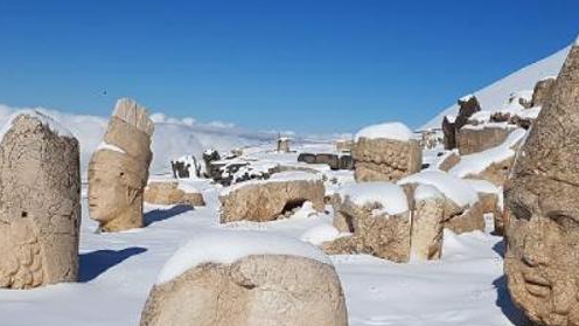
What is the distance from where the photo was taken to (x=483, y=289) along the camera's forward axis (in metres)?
7.19

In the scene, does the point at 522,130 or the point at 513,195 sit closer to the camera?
the point at 513,195

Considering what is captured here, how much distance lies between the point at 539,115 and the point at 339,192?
16.6ft

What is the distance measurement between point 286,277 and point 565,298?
2.92m

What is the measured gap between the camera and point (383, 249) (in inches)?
365

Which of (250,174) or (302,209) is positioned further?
(250,174)

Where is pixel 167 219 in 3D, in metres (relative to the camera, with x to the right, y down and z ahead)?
(-2.79, 1.29, 15.67)

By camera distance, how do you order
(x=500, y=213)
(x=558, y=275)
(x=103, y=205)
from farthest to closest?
1. (x=103, y=205)
2. (x=500, y=213)
3. (x=558, y=275)

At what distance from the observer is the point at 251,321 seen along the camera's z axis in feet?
10.8

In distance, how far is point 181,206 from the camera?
18.0m

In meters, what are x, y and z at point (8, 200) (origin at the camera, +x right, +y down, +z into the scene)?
(-3.06, 0.41, 7.54)

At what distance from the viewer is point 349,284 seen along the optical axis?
7.71 meters

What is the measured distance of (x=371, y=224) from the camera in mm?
9349

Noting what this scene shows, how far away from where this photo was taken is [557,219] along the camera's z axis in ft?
17.2

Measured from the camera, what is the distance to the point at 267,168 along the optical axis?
835 inches

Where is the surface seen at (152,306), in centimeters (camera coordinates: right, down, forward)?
(-67, 71, 336)

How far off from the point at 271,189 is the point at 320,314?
34.2 ft

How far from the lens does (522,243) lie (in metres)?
5.47

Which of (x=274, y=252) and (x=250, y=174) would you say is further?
(x=250, y=174)

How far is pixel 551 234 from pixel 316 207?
9110 mm

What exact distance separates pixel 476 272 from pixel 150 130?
809cm

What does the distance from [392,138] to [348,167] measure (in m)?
13.2

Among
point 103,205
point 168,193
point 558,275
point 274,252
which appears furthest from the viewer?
point 168,193
